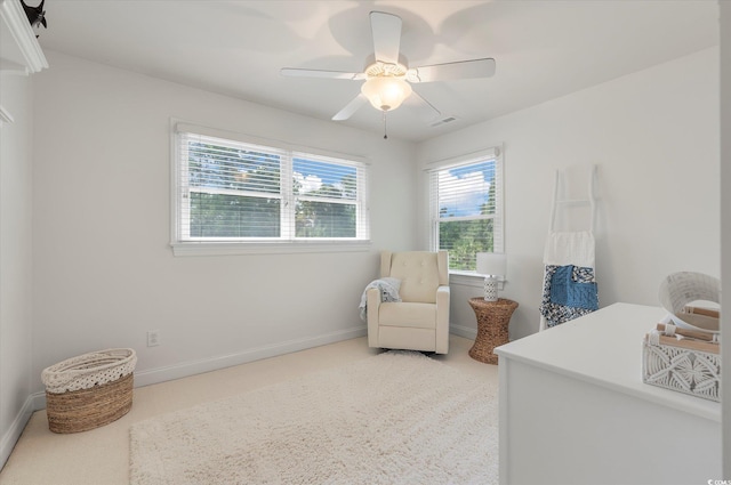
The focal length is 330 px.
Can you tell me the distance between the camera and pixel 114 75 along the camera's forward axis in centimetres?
245

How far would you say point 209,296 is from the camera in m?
2.87

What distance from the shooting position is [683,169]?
2.33m

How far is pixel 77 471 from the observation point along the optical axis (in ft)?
5.31

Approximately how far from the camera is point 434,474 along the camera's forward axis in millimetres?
1570

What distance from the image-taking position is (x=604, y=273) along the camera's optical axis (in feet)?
9.00

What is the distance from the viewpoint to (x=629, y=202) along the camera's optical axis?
260 cm

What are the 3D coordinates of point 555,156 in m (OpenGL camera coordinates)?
(1.75, 0.79, -3.01)

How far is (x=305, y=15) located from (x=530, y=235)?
8.80ft

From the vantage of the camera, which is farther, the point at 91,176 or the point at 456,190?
the point at 456,190

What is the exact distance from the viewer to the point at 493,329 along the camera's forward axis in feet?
9.89

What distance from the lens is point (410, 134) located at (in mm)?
4012

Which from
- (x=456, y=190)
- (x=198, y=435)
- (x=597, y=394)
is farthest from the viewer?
(x=456, y=190)

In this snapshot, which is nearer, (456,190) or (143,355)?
(143,355)

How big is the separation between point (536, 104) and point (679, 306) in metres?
2.82

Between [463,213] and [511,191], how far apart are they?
66cm

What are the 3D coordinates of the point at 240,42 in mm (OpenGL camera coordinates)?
(-825, 1319, -2156)

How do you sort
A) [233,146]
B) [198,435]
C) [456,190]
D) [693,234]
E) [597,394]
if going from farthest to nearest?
[456,190] → [233,146] → [693,234] → [198,435] → [597,394]

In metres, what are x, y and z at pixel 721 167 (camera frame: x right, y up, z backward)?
(0.47, 0.10, -0.43)

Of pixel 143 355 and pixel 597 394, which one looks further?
pixel 143 355

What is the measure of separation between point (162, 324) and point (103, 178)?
120cm

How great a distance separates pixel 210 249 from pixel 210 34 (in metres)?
1.63

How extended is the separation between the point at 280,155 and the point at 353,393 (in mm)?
2310
